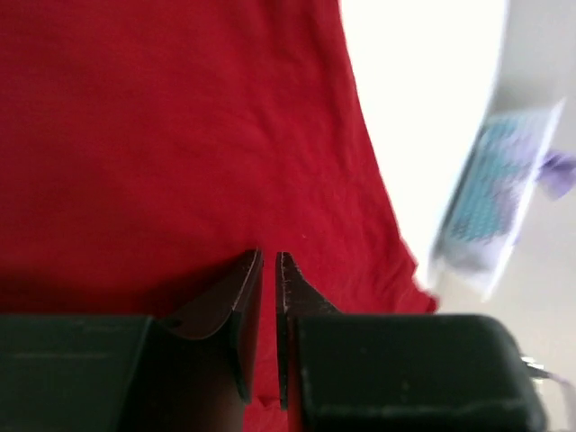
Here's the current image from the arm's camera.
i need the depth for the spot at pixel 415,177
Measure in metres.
0.351
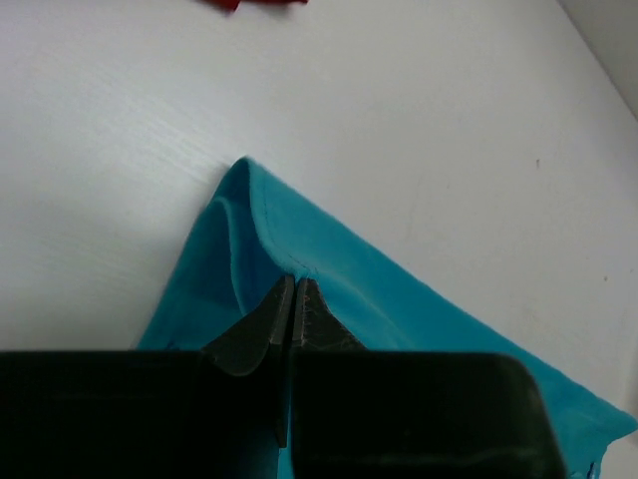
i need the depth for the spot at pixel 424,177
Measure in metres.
0.323
